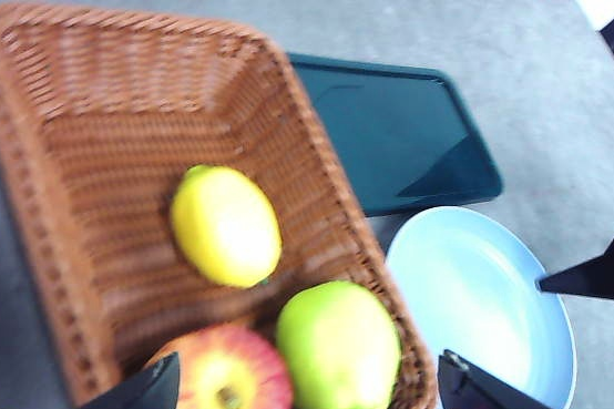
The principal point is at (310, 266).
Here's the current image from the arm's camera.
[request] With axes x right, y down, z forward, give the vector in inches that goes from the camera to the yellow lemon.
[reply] -1.9, -0.9, 11.1
